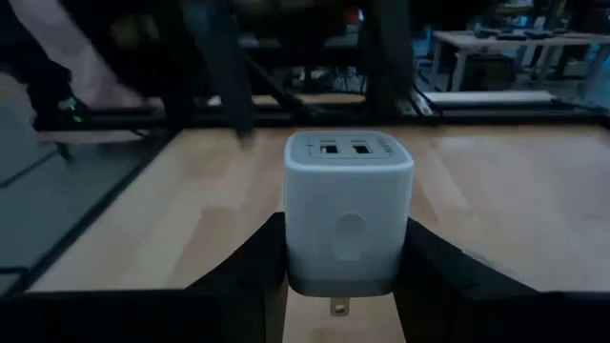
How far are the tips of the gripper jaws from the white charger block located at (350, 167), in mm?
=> about 41 millimetres
